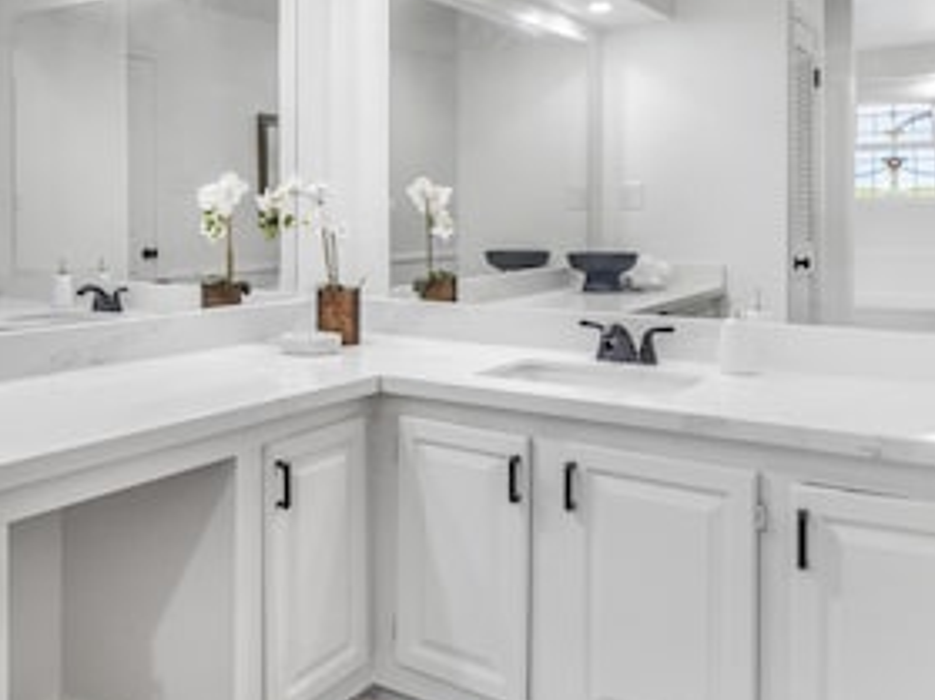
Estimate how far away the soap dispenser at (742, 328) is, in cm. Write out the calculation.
Edge pixels: (751, 293), (749, 375)
Physical size ≈ 20.5 cm
Apparent size = √((751 - 749)² + (375 - 293)²) = 82 px
Focal length ≈ 940 px
Distance = focal length · physical size / apparent size = 940 · 20.5 / 82 = 235.0 cm
